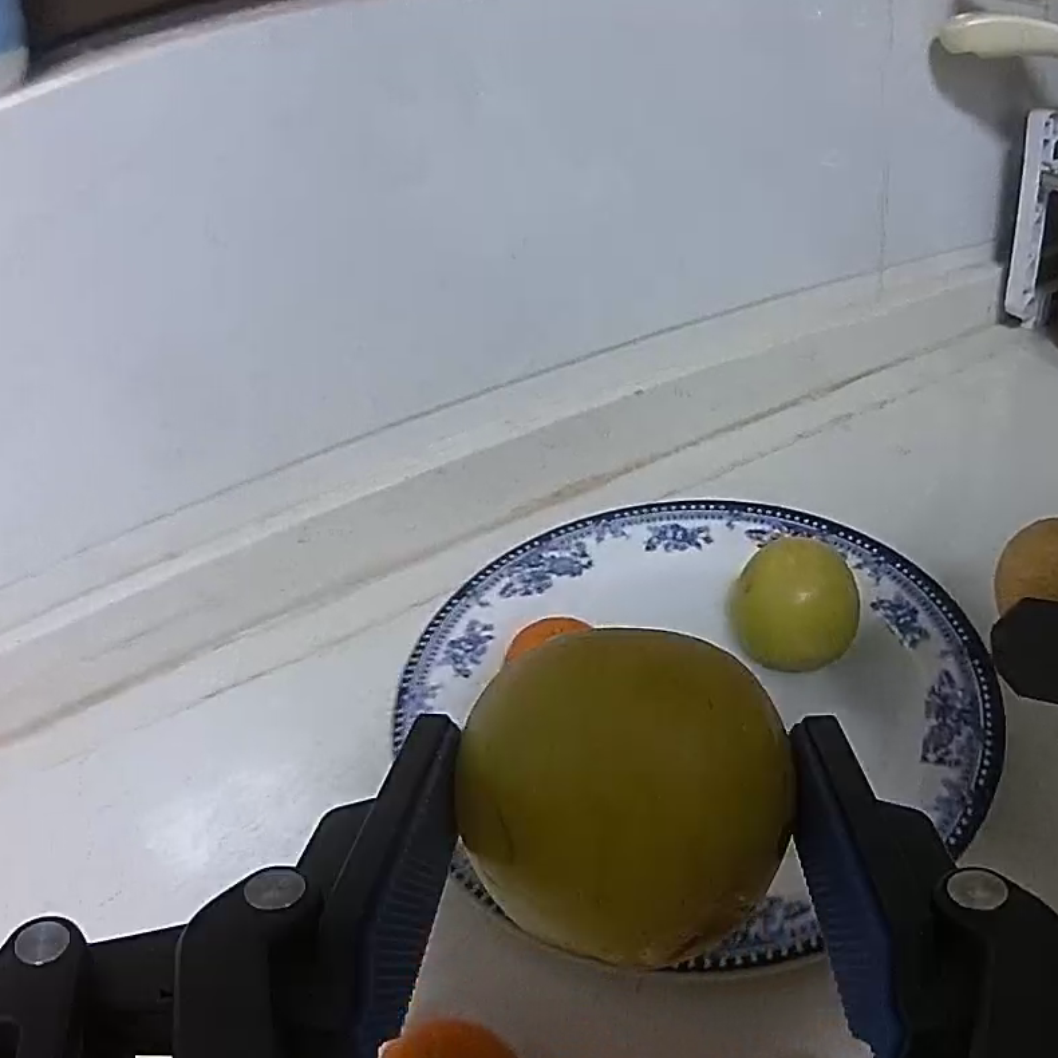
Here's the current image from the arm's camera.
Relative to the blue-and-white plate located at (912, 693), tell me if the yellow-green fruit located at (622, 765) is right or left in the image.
Left
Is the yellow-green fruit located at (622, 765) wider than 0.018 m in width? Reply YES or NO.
YES
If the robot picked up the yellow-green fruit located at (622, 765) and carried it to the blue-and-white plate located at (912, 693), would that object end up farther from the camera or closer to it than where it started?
Farther
